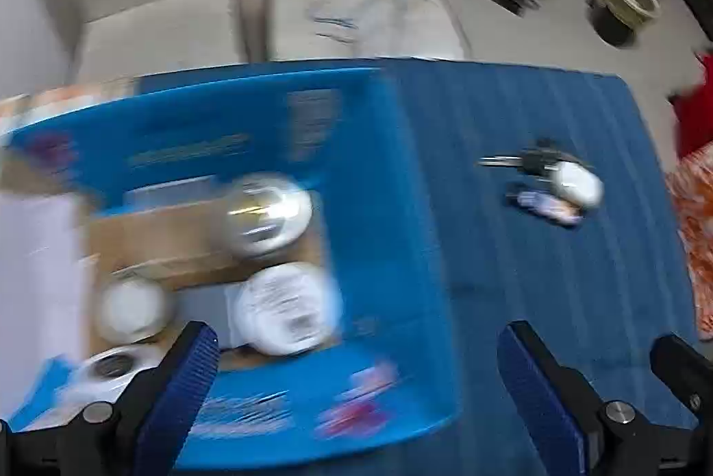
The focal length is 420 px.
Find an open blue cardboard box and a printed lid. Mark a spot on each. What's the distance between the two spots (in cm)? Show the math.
Open blue cardboard box: pixel (394, 238), depth ≈ 27.3 cm
Printed lid: pixel (288, 306), depth ≈ 29.6 cm
Gap across the image ≈ 9.0 cm
Depth gap = 29.6 − 27.3 = 2.3 cm
Total distance = √(gap across the image² + depth gap²) = √(9.0² + 2.3²) = 9.3 cm
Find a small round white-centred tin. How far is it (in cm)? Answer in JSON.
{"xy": [132, 310], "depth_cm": 30.0}
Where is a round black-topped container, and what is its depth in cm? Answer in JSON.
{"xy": [110, 365], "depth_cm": 26.7}
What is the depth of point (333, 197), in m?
0.344
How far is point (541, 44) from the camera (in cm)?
144.5
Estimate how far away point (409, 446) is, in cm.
30.4
